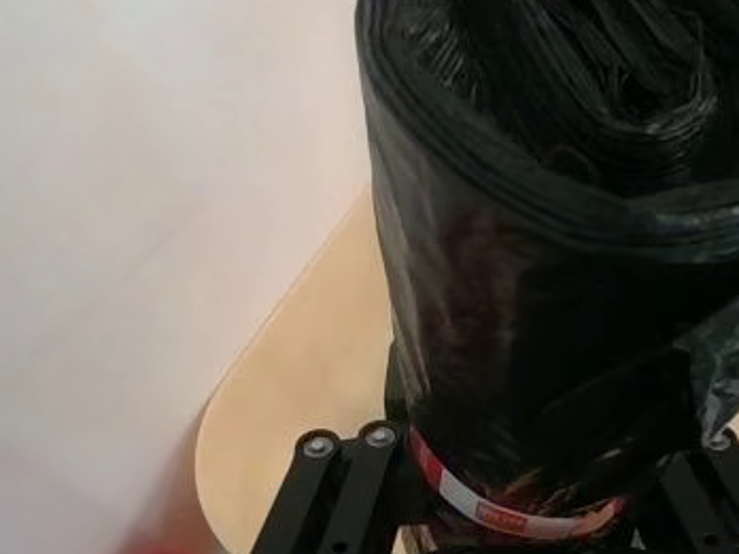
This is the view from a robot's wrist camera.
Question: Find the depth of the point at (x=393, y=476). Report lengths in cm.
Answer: 14.2 centimetres

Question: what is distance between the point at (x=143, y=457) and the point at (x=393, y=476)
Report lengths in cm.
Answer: 17.2 centimetres

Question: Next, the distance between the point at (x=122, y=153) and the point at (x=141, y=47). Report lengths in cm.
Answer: 2.8 centimetres

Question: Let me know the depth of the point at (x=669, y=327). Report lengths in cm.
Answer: 7.6 centimetres

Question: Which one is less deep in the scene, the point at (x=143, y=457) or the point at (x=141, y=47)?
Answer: the point at (x=141, y=47)

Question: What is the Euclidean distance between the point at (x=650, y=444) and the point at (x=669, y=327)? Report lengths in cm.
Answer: 2.5 centimetres

